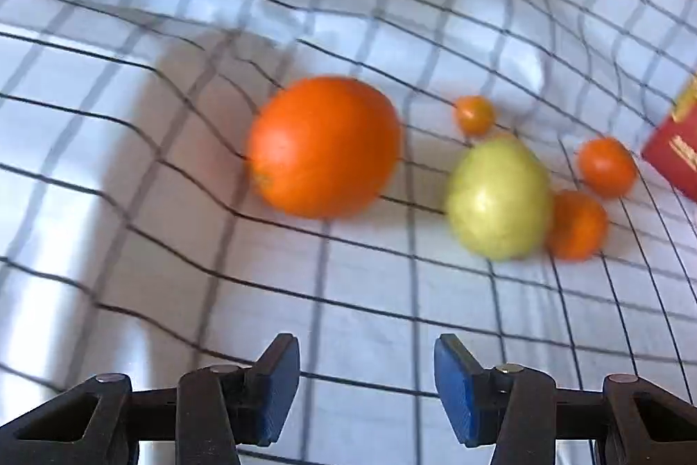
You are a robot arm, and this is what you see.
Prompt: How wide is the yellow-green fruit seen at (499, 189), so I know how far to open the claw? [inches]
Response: Approx. 2.3 inches.

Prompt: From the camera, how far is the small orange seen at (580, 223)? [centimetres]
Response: Approx. 29.3 centimetres.

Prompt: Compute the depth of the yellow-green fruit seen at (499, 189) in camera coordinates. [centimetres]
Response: Approx. 25.8 centimetres.

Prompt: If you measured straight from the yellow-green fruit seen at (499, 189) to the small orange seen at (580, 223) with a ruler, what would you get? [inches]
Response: Approx. 2.8 inches.

